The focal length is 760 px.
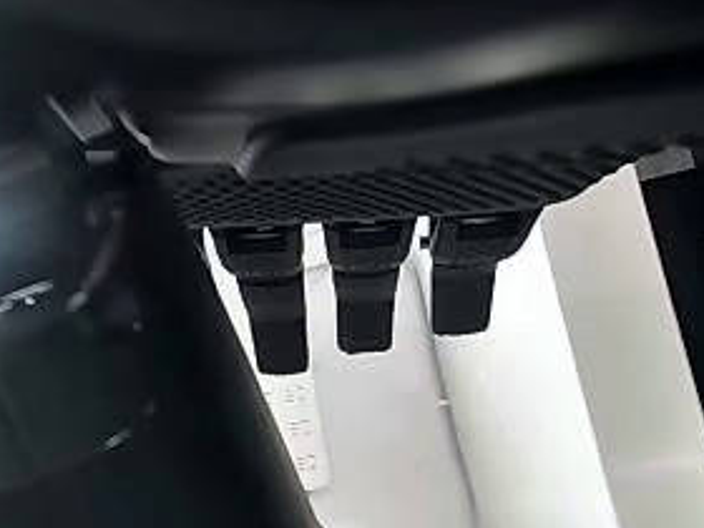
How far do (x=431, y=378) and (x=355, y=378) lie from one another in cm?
7.6

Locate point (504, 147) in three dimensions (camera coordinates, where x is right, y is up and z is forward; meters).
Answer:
(0.012, 0.009, 0.066)

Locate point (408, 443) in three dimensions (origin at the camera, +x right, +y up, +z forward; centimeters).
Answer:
(5.8, -18.2, 75.6)

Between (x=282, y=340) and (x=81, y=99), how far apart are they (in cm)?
11.2

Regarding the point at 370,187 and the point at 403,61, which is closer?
the point at 403,61

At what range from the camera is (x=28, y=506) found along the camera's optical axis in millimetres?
55

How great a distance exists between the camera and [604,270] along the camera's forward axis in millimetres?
291

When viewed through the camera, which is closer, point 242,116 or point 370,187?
point 242,116

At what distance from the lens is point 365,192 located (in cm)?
9.0

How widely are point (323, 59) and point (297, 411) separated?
2.413ft

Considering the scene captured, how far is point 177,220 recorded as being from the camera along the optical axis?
0.063m

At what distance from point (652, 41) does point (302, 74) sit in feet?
0.076

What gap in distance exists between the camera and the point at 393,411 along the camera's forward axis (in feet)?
2.515

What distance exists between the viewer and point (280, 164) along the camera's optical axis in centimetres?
6.4

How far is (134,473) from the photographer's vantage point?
5.8cm

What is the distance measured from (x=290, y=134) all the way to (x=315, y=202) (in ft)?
0.102

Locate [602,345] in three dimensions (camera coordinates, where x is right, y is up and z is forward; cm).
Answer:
(8.8, -3.1, 28.3)

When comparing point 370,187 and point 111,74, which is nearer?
point 111,74

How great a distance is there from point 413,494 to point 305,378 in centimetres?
16.2

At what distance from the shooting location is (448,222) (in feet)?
0.456

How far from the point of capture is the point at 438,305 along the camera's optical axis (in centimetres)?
16.9
